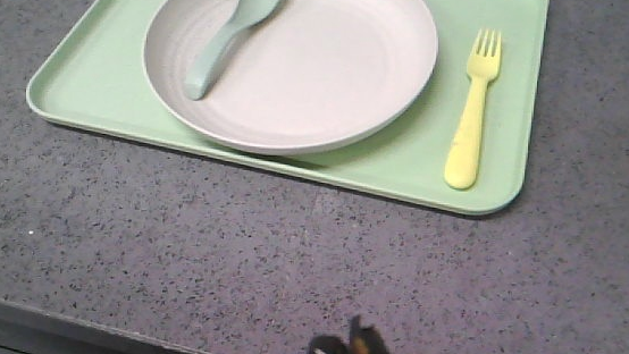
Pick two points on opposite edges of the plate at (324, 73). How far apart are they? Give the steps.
Actual size ≈ 21.8 cm
Opposite edges: (143, 60), (435, 60)
Apparent size = 435 − 143 = 292 px
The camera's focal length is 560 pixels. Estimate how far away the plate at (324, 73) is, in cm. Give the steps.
Distance = focal length × actual size ÷ apparent size = 560 × 21.8 ÷ 292 = 41.8 cm
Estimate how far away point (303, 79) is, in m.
0.443
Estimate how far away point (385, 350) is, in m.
0.102
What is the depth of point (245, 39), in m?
0.471
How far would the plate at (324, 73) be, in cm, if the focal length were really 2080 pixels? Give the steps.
Distance = focal length × actual size ÷ apparent size = 2080 × 21.8 ÷ 292 = 155.3 cm
